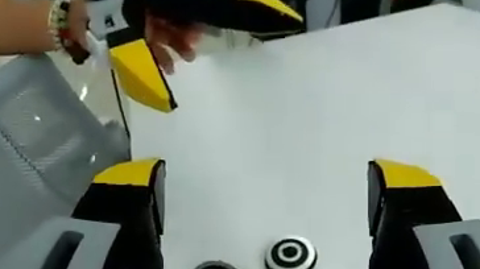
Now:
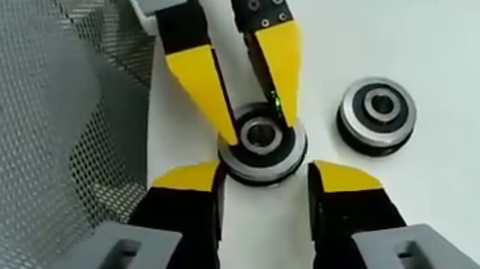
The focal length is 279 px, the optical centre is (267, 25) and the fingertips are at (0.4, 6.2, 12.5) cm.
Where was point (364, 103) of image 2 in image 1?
[278, 253]
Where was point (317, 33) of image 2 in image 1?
[245, 188]
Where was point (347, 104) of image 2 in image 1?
[268, 253]
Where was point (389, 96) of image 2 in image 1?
[294, 246]
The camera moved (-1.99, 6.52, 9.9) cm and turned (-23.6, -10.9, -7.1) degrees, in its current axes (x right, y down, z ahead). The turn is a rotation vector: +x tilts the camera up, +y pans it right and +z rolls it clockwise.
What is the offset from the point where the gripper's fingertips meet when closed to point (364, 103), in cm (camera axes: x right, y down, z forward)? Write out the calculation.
In image 1: (278, 253)
Lens distortion: too large to triangulate
Depth ≈ 13.3 cm
Right of the camera ≈ 5.0 cm
Down from the camera ≈ 4.0 cm
From the fingertips = (right, down, depth) - fingertips = (5.0, 4.0, 13.3) - (0.4, 6.2, 12.5) = (4.6, -2.2, 0.8) cm
Between the fingers? no
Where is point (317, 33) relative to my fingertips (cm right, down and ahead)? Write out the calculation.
In image 1: (245, 188)
Lens distortion: too large to triangulate
Depth ≈ 20.6 cm
Right of the camera = (x - centre x) * depth / focal length = (317 - 267) * 20.6 / 279 = 3.7 cm
Down from the camera = (y - centre y) * depth / focal length = (33 - 25) * 20.6 / 279 = 0.6 cm
From the fingertips = (right, down, depth) - fingertips = (3.7, 0.6, 20.6) - (0.4, 6.2, 12.5) = (3.3, -5.6, 8.1) cm
Between the fingers? no
